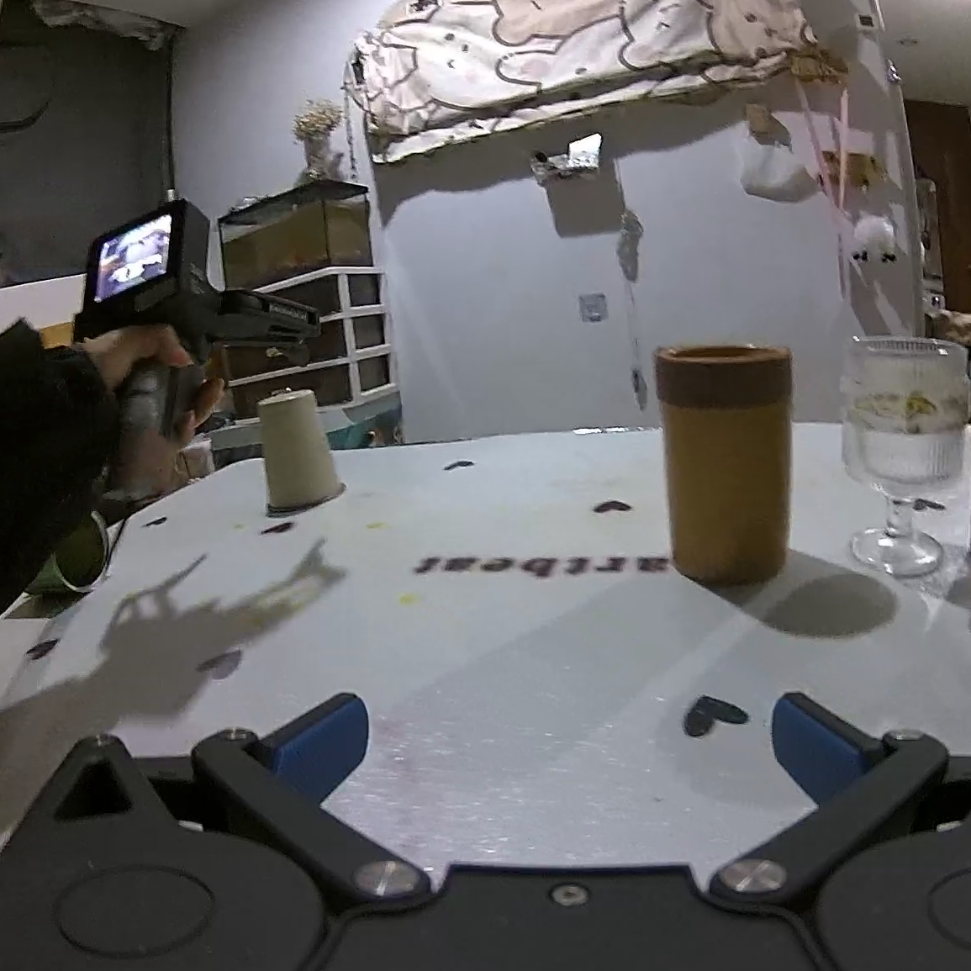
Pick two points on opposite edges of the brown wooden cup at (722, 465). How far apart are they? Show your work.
Real size: about 6.6 cm
Endpoints: (666, 465), (790, 465)
Size in pixels = 790 - 666 = 124 px
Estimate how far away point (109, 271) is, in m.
0.256
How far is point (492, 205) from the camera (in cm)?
117.9
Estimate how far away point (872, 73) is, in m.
0.877
